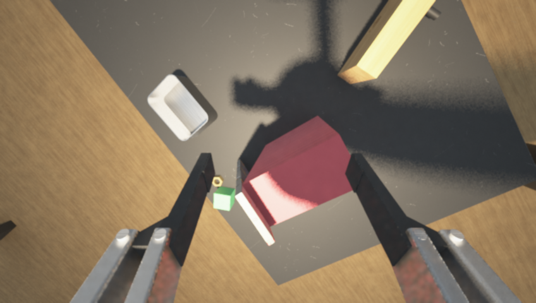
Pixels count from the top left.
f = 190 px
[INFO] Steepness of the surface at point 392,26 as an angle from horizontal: 0°
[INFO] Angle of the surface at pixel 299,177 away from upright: 90°
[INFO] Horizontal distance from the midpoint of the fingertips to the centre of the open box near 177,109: 184 mm
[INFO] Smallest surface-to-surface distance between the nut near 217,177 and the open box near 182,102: 85 mm
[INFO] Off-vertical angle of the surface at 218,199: 90°
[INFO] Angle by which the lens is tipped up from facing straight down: 18°
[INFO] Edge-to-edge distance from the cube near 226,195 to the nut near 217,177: 4 mm
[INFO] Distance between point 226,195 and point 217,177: 41 mm
